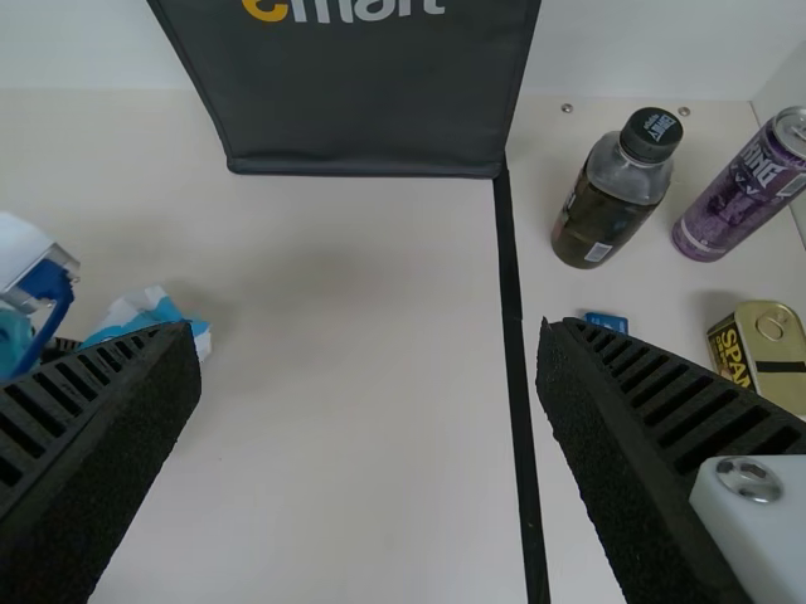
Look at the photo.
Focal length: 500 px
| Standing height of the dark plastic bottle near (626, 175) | 0.167 meters |
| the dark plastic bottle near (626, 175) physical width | 0.066 meters |
